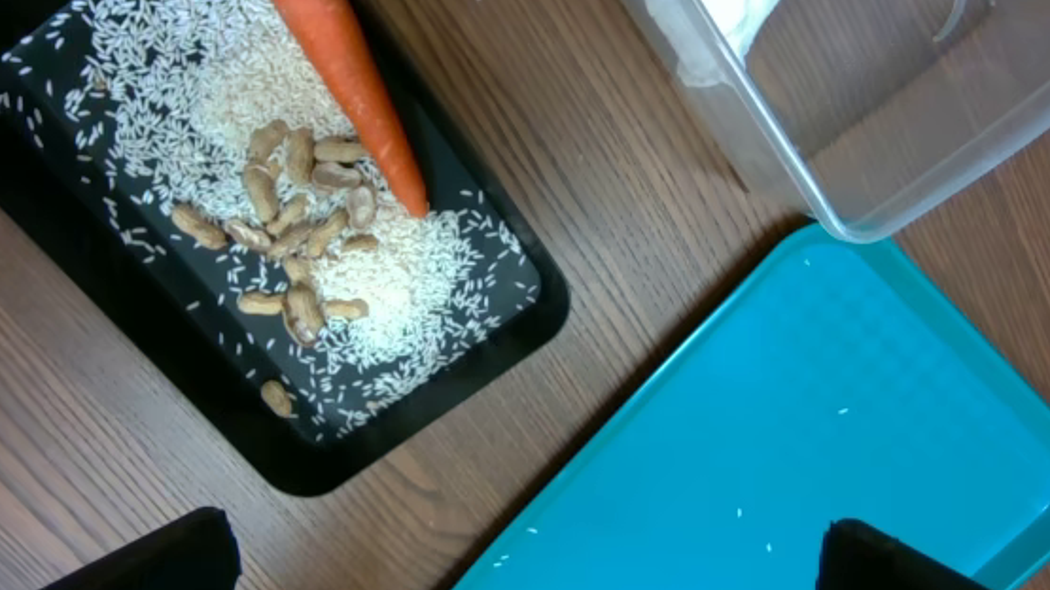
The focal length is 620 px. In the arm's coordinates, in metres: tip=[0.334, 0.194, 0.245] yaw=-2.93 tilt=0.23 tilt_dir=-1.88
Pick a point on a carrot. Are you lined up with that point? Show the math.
Carrot: pixel (358, 76)
Going straight down, the gripper lands at: (476, 267)
Offset right in the picture: about -0.053 m
Offset up in the picture: about 0.094 m
Picture right, in the arm's axes = (cos(yaw), sin(yaw)) = (cos(-2.93), sin(-2.93)) = (-0.978, -0.210)
Picture up, in the arm's axes = (-sin(yaw), cos(yaw)) = (0.210, -0.978)
Move = offset right * picture right + offset up * picture up = -0.053 * (-0.978, -0.210) + 0.094 * (0.210, -0.978) = (0.072, -0.081) m
Target = tip + move = (0.334, 0.194) + (0.072, -0.081) = (0.406, 0.113) m
Distance to move = sqrt(0.072^2 + (-0.081)^2) = 0.108 m
Lined up (within 0.02 m)? 0.108 >= 0.02, so no
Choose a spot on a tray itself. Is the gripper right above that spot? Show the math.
Tray itself: pixel (837, 407)
Going straight down, the gripper lands at: (476, 267)
Offset right in the picture: about 0.223 m
Offset up in the picture: about -0.089 m
Picture right, in the arm's axes = (cos(yaw), sin(yaw)) = (cos(-2.93), sin(-2.93)) = (-0.978, -0.210)
Picture up, in the arm's axes = (-sin(yaw), cos(yaw)) = (0.210, -0.978)
Move = offset right * picture right + offset up * picture up = 0.223 * (-0.978, -0.210) + (-0.089) * (0.210, -0.978) = (-0.237, 0.040) m
Target = tip + move = (0.334, 0.194) + (-0.237, 0.040) = (0.097, 0.234) m
Distance to move = sqrt((-0.237)^2 + 0.040^2) = 0.240 m
Lined up (within 0.02 m)? 0.240 >= 0.02, so no
